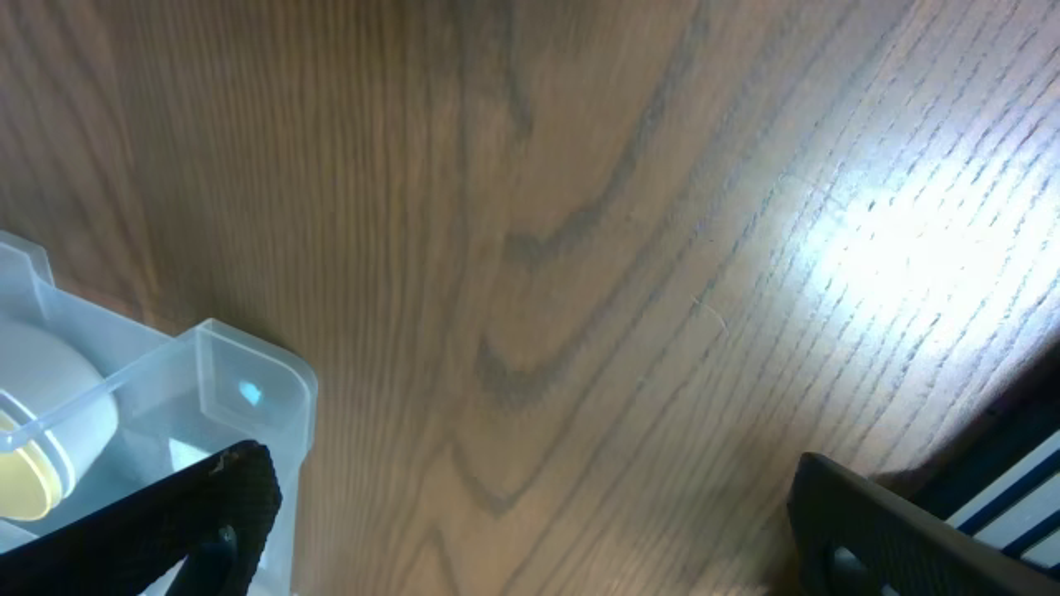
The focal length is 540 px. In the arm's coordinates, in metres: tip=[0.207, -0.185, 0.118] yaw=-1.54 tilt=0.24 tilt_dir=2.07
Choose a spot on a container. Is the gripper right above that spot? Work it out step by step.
Container: at (207, 388)
Spot straight below the gripper: (600, 216)
Offset right in the image: about -0.221 m
Offset up in the image: about -0.130 m
Image right, in the arm's axes = (cos(yaw), sin(yaw)) = (cos(-1.54), sin(-1.54)) = (0.031, -1.000)
Image up, in the arm's axes = (-sin(yaw), cos(yaw)) = (1.000, 0.031)
Move = offset right * image right + offset up * image up = -0.221 * (0.031, -1.000) + (-0.130) * (1.000, 0.031) = (-0.137, 0.217) m
Target = tip + move = (0.207, -0.185) + (-0.137, 0.217) = (0.070, 0.032) m
Length of the move = sqrt((-0.137)^2 + 0.217^2) = 0.257 m
Lined up (within 0.02 m)? 0.257 >= 0.02, so no
